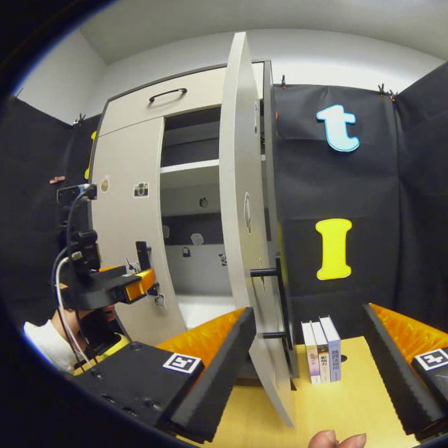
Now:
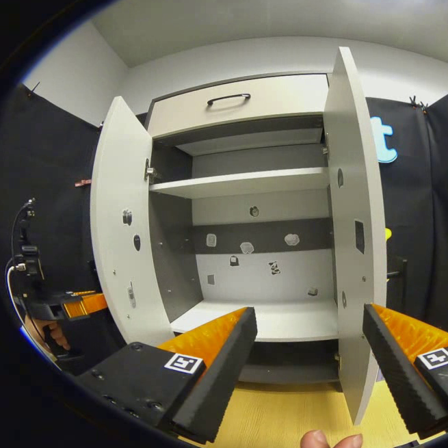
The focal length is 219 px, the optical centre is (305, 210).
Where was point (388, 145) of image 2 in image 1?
[350, 133]
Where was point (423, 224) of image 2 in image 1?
[388, 216]
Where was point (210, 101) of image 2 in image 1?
[151, 98]
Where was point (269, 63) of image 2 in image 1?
hidden
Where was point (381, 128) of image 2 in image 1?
[343, 117]
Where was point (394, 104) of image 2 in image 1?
[361, 92]
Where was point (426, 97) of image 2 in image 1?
[396, 85]
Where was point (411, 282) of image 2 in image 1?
[376, 279]
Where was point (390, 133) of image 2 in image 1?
[352, 121]
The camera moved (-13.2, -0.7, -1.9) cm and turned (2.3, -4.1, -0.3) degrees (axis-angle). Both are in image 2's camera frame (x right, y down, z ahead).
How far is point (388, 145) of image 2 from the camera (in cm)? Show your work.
In image 1: (350, 133)
Lens distortion: too large to triangulate
Depth by eye: about 105.4 cm
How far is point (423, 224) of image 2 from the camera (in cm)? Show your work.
In image 1: (388, 216)
Lens distortion: too large to triangulate
Depth by eye: about 105.5 cm
